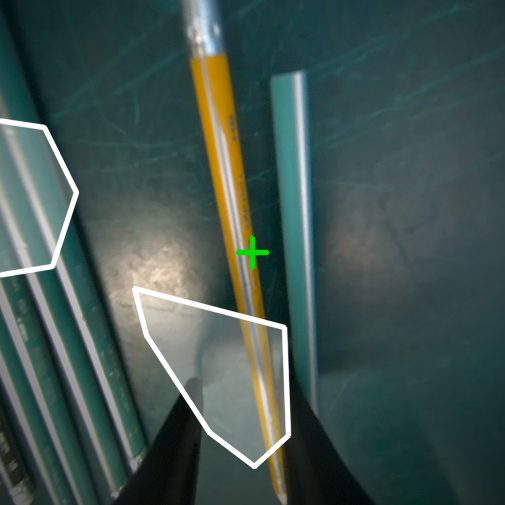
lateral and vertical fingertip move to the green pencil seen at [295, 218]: 0.4 inches to the right and 2.4 inches up.
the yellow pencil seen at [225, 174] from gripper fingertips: 2.9 inches.
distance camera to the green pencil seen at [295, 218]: 2.7 inches.
